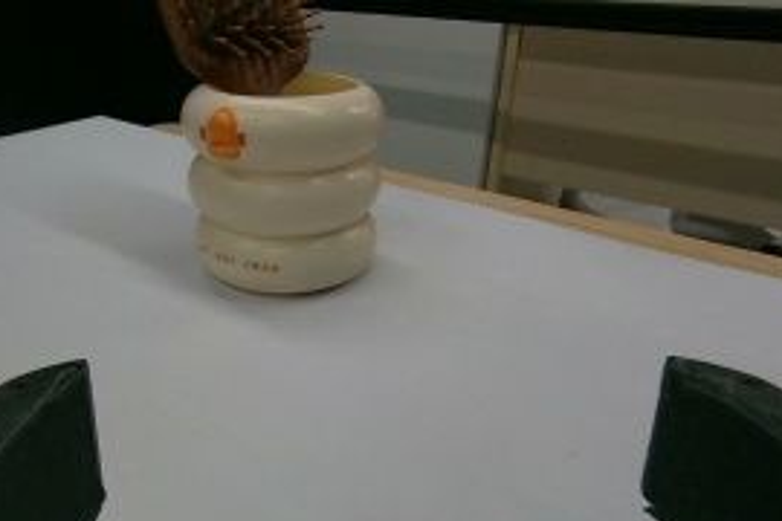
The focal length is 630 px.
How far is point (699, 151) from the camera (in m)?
1.247
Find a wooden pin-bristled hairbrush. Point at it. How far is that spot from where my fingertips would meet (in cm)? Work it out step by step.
Where the fingertips would meet: at (367, 395), depth ≈ 11.2 cm
Wooden pin-bristled hairbrush: at (238, 39), depth ≈ 30.8 cm
Forward = object depth - fingertip depth = 30.8 - 11.2 = 19.6 cm
Right of the fingertips ≈ -4.7 cm
Down from the fingertips ≈ -16.1 cm
Distance = √(forward² + right² + down²) = √(19.6² + (-4.7)² + (-16.1)²) = 25.8 cm
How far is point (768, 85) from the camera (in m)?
1.130
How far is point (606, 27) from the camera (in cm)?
97.3
